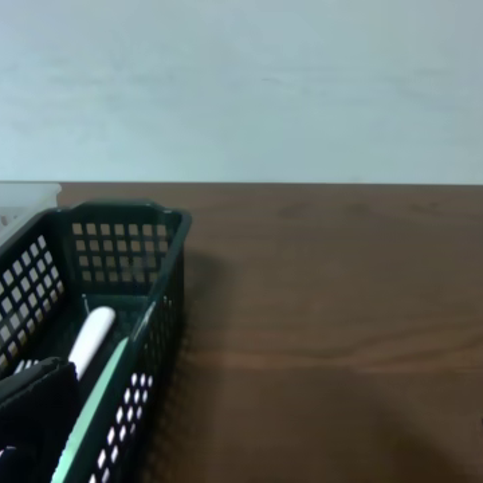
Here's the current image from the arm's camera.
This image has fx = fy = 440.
Operator: How far do I shift left or right to line up with the black basket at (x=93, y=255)? (Unit: centimeters) Answer in JSON. Use signs: + is right.
Robot: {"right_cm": -16.2}
Operator: Would moving the gripper 20 cm in its pointing direction leave it still before the black basket? Answer in JSON.
Robot: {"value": true}
